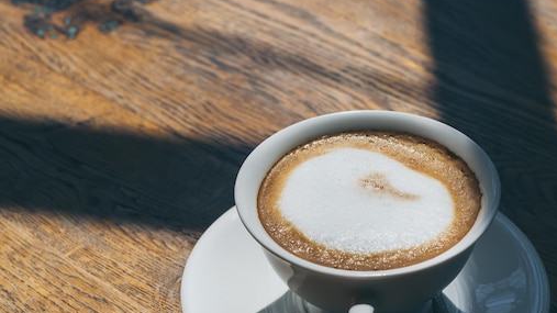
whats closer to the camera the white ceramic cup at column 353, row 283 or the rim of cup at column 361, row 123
The closer one is the white ceramic cup.

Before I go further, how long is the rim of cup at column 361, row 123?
About 10.9 centimetres, I think.

